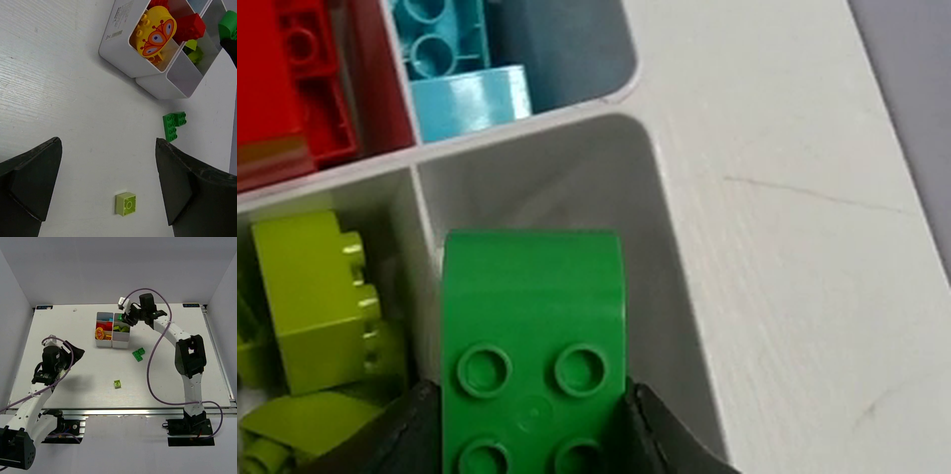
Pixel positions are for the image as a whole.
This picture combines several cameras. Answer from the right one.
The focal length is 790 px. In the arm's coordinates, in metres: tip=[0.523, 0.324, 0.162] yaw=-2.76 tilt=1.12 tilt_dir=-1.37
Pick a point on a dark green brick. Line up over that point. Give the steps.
Dark green brick: at (535, 369)
Where the gripper would land: (532, 400)
Offset right in the picture ~ -0.003 m
Offset up in the picture ~ 0.004 m
Picture right, in the arm's axes = (cos(yaw), sin(yaw)) = (cos(-2.76), sin(-2.76)) = (-0.928, -0.372)
Picture up, in the arm's axes = (-sin(yaw), cos(yaw)) = (0.372, -0.928)
Move = offset right * picture right + offset up * picture up = -0.003 * (-0.928, -0.372) + 0.004 * (0.372, -0.928) = (0.004, -0.003) m
Goal = tip + move = (0.523, 0.324) + (0.004, -0.003) = (0.527, 0.321) m
Distance to move = sqrt(0.004**2 + (-0.003)**2) = 0.005 m
Already lined up (within 0.02 m)? 0.005 < 0.02, so yes
